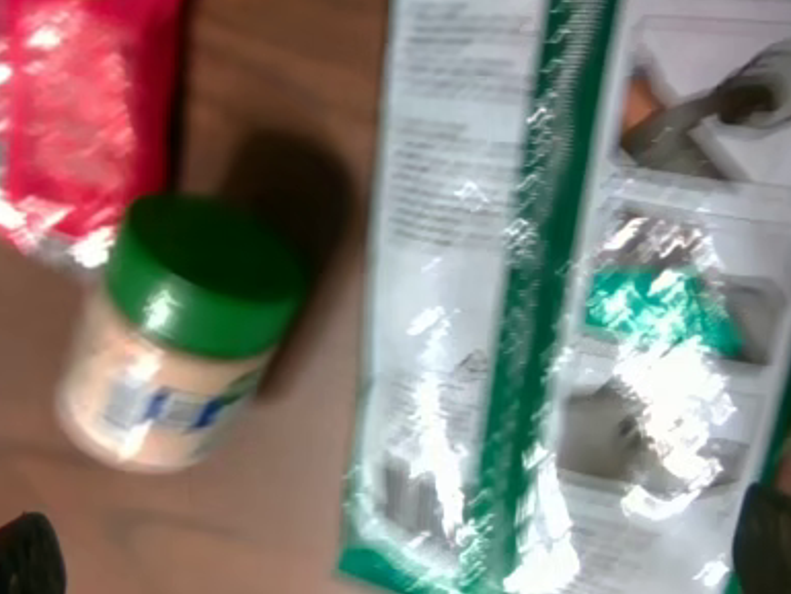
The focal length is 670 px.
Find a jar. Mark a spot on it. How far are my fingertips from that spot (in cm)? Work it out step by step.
Where the fingertips would meet: at (380, 556), depth ≈ 9.5 cm
Jar: at (194, 301), depth ≈ 20.6 cm
Forward = object depth − fingertip depth = 20.6 − 9.5 = 11.1 cm
Right of the fingertips ≈ -5.8 cm
Down from the fingertips ≈ -3.8 cm
Total distance = √(forward² + right² + down²) = √(11.1² + (-5.8)² + (-3.8)²) = 13.1 cm
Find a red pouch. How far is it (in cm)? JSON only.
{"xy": [66, 68], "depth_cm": 24.2}
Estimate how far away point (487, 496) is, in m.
0.226
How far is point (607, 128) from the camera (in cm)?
18.0
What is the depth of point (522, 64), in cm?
18.6
